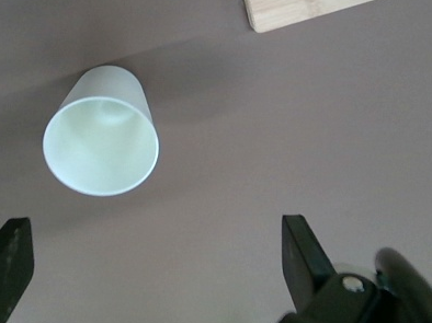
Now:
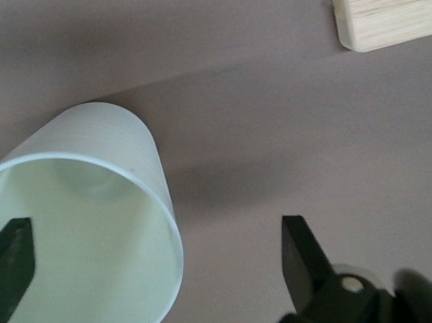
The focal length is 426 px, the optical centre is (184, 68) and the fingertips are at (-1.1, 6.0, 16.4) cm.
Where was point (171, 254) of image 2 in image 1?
[153, 144]
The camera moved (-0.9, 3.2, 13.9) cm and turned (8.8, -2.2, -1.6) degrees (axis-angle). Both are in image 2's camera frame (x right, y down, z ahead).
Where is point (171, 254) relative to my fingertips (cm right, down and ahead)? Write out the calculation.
Match in image 1: (153, 144)
Lens distortion: too large to triangulate
Depth ~ 14.7 cm
Right of the camera = (x - centre x) * depth / focal length = (171 - 184) * 14.7 / 426 = -0.4 cm
Down from the camera = (y - centre y) * depth / focal length = (254 - 68) * 14.7 / 426 = 6.4 cm
Offset = (right, down, depth) - fingertips = (-0.4, 6.4, 14.7) - (-1.1, 6.0, 16.4) = (0.7, 0.4, -1.7) cm
Between the fingers? yes
